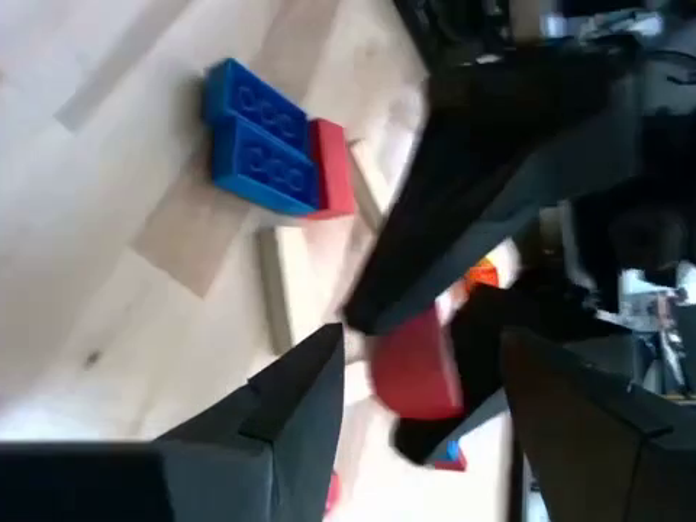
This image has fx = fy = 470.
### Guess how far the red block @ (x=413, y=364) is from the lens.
11.2 cm.

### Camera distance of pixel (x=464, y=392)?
12.8 cm.

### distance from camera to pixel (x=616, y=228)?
14.0 cm.

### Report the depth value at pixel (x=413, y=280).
10.1 cm.

